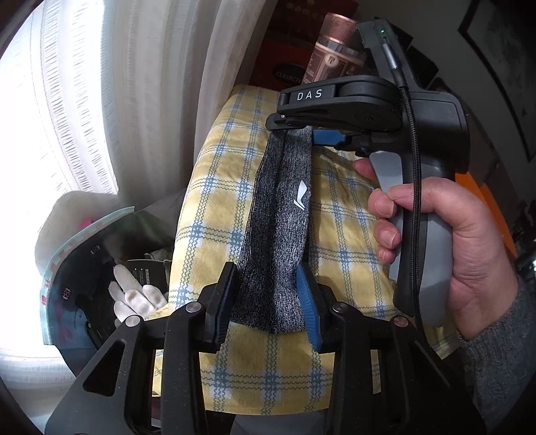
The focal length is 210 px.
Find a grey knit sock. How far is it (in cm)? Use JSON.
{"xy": [278, 221], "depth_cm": 15.1}
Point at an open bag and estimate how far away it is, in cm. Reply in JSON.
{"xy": [101, 268], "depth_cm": 29.8}
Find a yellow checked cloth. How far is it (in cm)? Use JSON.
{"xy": [345, 234], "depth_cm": 17.0}
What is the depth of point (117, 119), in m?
0.212
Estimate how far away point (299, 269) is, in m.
0.120
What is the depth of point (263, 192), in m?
0.161
